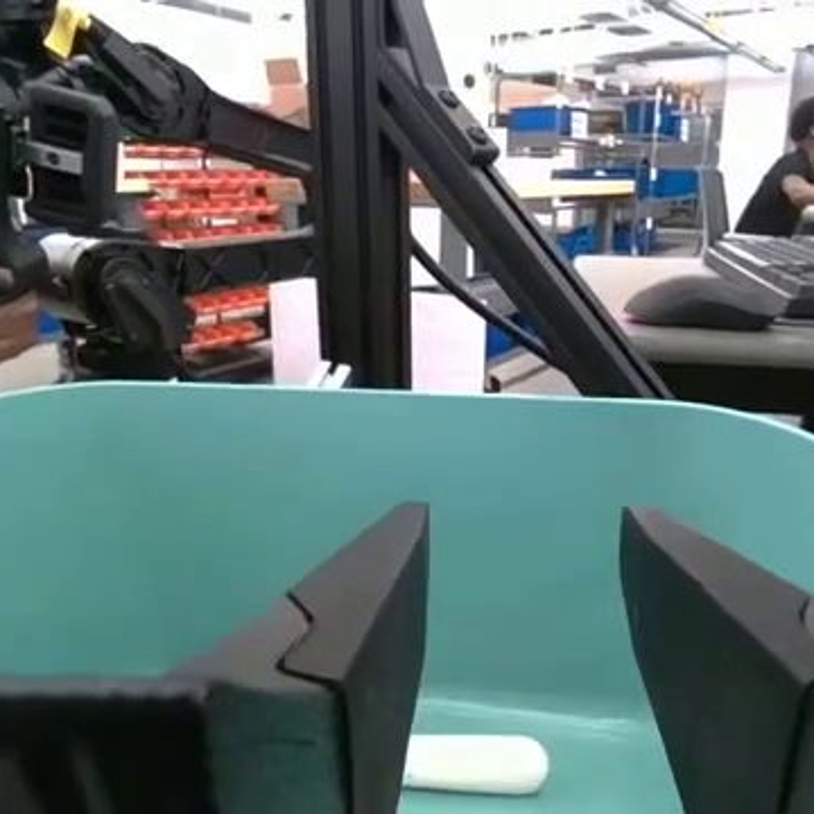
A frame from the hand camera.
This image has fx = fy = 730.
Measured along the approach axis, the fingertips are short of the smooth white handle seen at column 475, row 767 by 7.7 cm.
